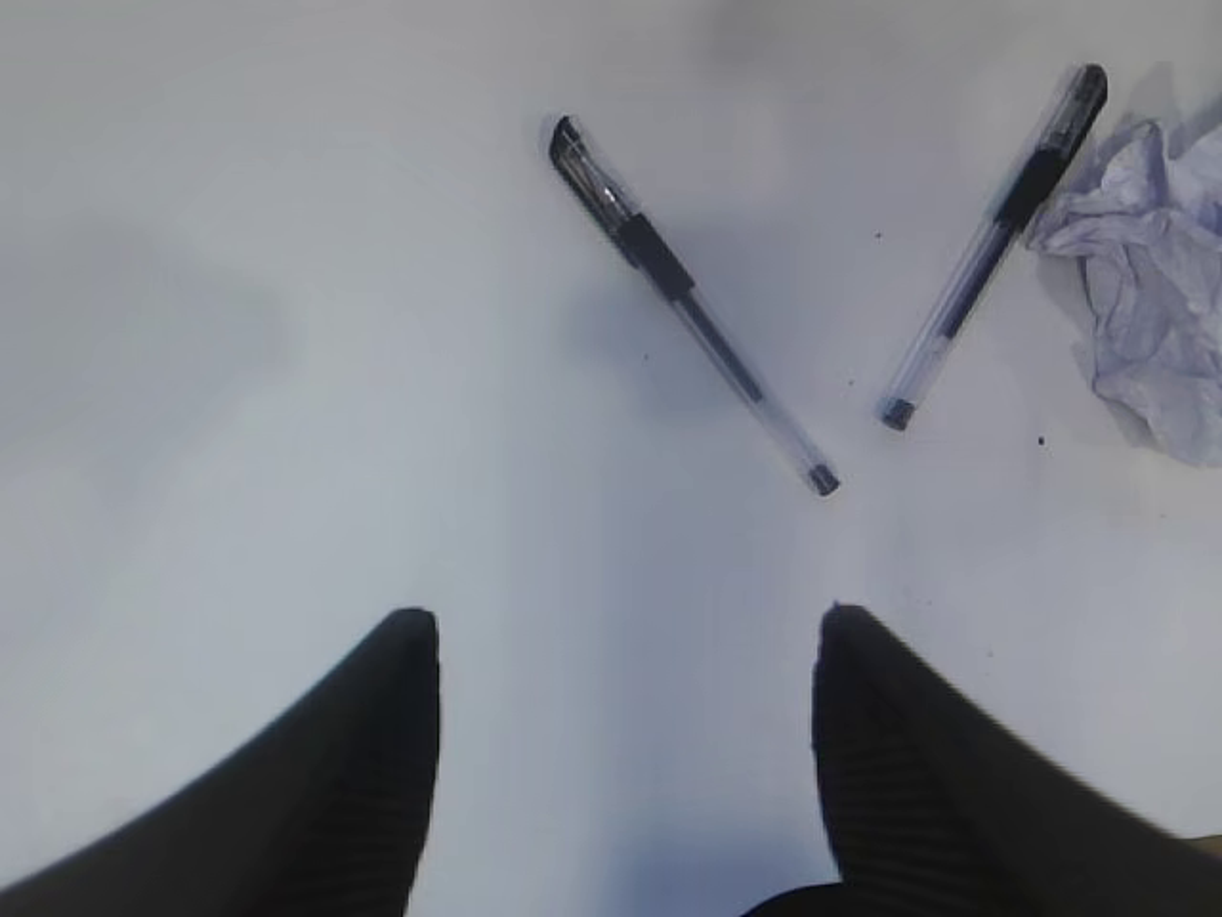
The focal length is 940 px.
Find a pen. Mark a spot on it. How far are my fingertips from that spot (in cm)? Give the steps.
Where the fingertips would meet: at (629, 674), depth ≈ 12.0 cm
Pen: at (600, 191), depth ≈ 30.9 cm
Forward = object depth − fingertip depth = 30.9 − 12.0 = 18.9 cm
Right of the fingertips ≈ -0.6 cm
Down from the fingertips ≈ -10.9 cm
Straight-line distance = √(forward² + right² + down²) = √(18.9² + (-0.6)² + (-10.9)²) = 21.8 cm
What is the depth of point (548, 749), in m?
0.304
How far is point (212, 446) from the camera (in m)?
0.290
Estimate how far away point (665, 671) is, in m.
0.311
